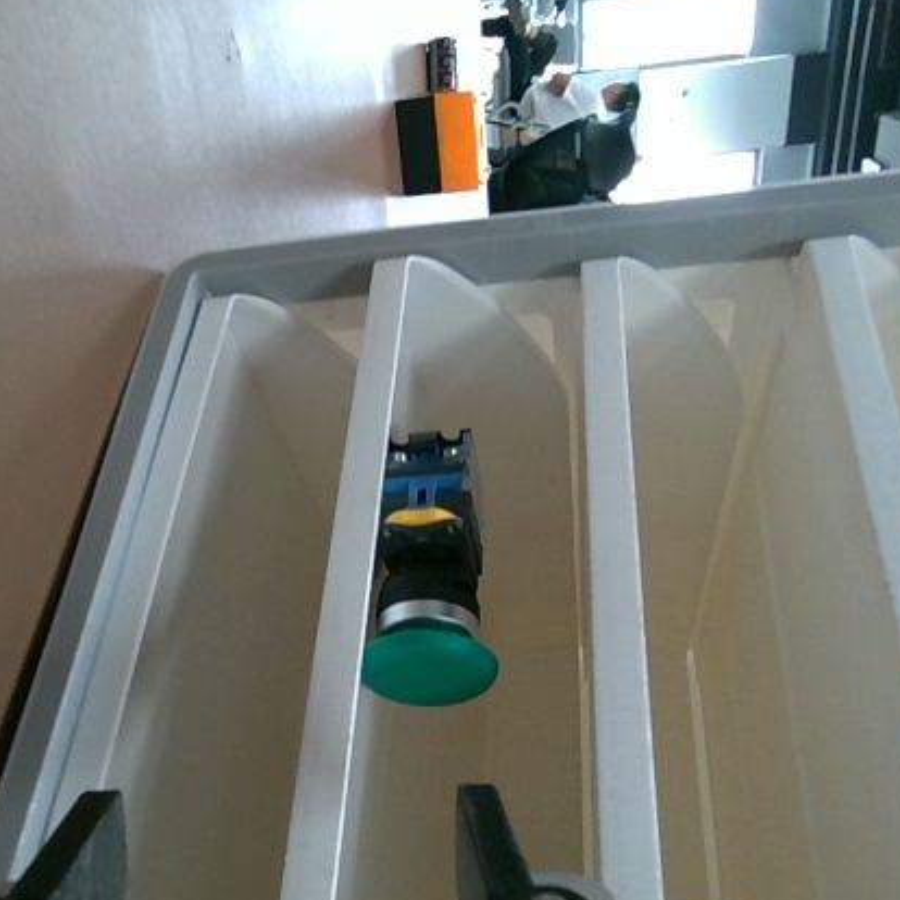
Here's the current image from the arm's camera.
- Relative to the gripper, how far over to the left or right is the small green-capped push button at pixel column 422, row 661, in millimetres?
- right by 31 millimetres
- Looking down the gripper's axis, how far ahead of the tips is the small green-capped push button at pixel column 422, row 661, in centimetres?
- 6.6 centimetres
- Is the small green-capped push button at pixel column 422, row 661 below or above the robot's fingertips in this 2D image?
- above
